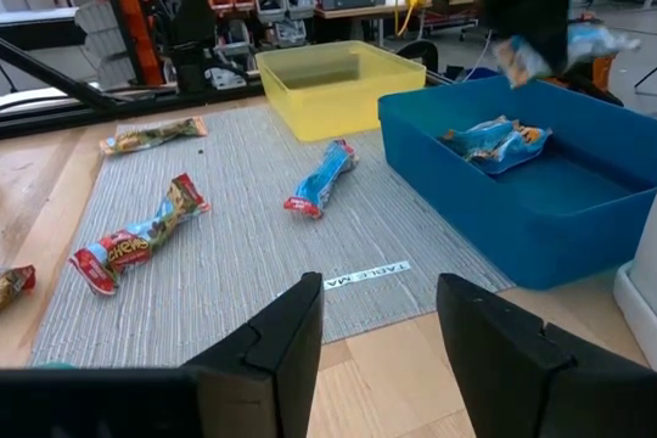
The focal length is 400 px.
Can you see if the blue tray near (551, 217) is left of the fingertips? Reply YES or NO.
NO.
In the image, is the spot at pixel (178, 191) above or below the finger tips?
Above.
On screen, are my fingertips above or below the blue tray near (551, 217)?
Below.
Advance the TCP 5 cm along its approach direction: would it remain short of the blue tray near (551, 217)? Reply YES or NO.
YES.
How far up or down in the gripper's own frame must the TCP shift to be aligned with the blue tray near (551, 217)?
Down by 2.1 cm.
